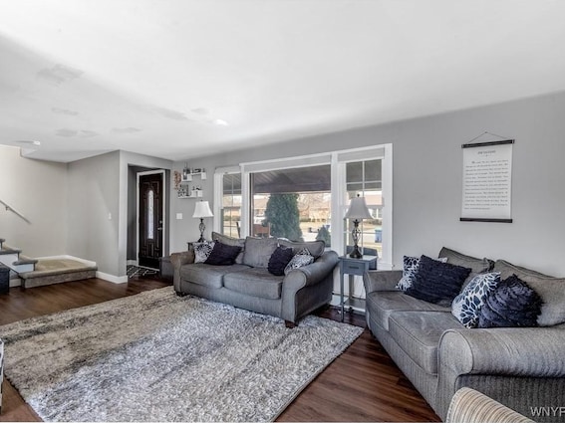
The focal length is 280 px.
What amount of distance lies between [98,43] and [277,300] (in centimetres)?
269

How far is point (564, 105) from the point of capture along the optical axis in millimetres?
2556

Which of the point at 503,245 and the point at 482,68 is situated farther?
the point at 503,245

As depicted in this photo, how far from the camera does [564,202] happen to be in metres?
2.56

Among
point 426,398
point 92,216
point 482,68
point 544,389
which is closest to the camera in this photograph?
point 544,389

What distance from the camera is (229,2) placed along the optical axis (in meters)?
1.40

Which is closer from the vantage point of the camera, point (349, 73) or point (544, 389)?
point (544, 389)

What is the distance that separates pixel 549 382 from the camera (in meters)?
1.52

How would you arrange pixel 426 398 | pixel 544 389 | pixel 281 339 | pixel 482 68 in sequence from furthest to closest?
pixel 281 339
pixel 482 68
pixel 426 398
pixel 544 389

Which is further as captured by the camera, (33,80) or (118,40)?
(33,80)

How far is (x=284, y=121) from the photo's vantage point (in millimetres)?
3314

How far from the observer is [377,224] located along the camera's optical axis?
359cm

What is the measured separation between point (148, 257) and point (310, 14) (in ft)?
19.8

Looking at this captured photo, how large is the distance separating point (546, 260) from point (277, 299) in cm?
253

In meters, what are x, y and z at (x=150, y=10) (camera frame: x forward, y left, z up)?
(1.44, 0.69, 1.05)

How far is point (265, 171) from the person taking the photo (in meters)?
4.53

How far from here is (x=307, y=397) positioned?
189 cm

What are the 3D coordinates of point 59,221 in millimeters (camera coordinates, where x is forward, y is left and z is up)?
(5968, 4934, -220)

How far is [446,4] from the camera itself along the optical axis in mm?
1468

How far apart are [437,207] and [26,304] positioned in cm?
529

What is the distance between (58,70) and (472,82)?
325cm

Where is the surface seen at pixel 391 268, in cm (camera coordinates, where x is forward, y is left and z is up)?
(341, -129, -68)

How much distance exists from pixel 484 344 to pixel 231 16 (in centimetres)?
220
